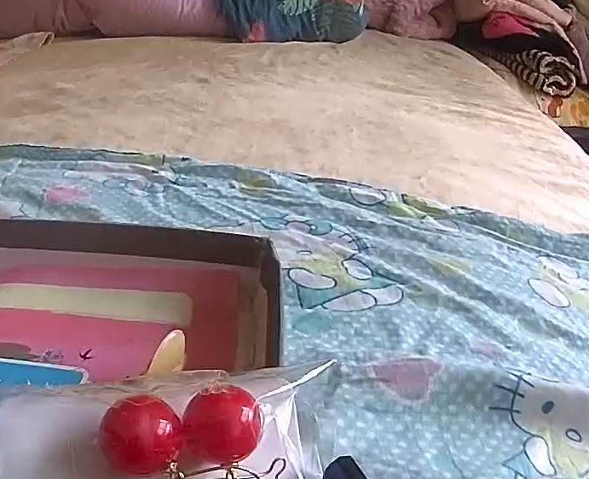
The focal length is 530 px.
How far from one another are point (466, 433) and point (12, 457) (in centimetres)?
18.7

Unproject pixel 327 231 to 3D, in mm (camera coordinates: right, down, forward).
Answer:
(23, -6, 362)

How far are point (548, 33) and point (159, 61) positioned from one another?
1131 millimetres

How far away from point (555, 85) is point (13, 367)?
1.493m

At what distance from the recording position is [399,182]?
1.553 feet

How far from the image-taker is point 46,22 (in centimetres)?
109.0

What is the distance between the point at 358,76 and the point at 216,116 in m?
0.364

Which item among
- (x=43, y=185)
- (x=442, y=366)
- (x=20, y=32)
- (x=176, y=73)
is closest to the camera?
(x=442, y=366)

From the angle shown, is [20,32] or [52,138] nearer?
[52,138]

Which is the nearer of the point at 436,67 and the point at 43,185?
the point at 43,185

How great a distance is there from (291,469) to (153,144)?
41.3cm

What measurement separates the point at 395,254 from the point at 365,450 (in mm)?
163

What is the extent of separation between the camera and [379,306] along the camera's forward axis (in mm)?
293

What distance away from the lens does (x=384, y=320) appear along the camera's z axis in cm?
28.1

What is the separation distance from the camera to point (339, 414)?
216mm

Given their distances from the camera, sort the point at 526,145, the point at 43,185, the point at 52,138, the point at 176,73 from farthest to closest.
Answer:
1. the point at 176,73
2. the point at 526,145
3. the point at 52,138
4. the point at 43,185

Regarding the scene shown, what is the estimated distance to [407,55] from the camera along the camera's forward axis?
110.5cm

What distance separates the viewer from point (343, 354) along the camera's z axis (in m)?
0.250

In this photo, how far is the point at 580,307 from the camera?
1.077 ft

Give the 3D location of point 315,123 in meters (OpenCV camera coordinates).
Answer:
(0.028, -0.131, 0.586)

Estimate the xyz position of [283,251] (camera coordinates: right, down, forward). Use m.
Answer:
(-0.007, 0.008, 0.334)

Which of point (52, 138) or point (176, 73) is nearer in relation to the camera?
point (52, 138)

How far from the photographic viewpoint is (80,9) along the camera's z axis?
1.068 m
